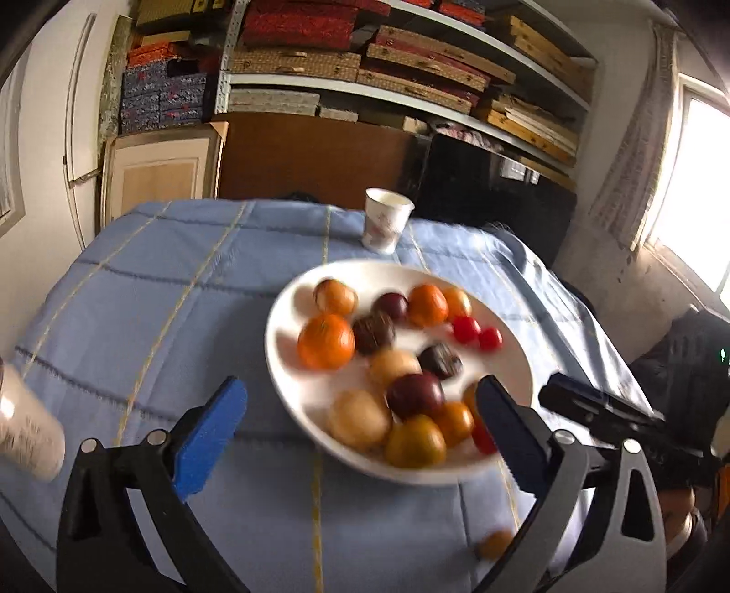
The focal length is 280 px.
> Give the depth of the tan round fruit at (388,365) relative to the camera. (Unit: m)
approximately 0.212 m
> teleop here, will the white paper cup at (388,210) fit between the pads at 0.03 m open? True or false?
false
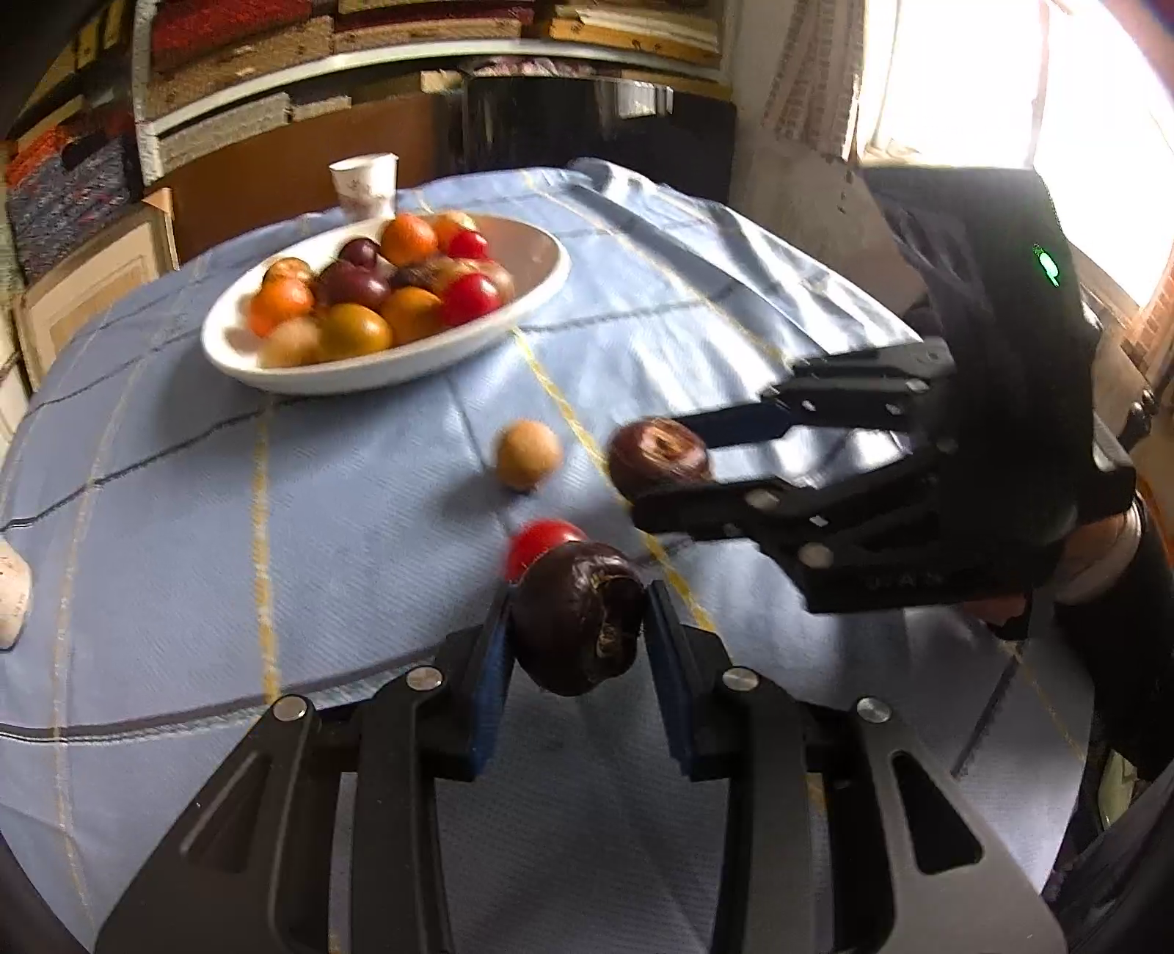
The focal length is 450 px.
> Give the depth of the tan round fruit at (527,448) relative to the camera. (Unit: m)
approximately 0.176 m
> teleop here, will the tan round fruit at (527,448) fit between the pads at 0.049 m open? True or false?
true
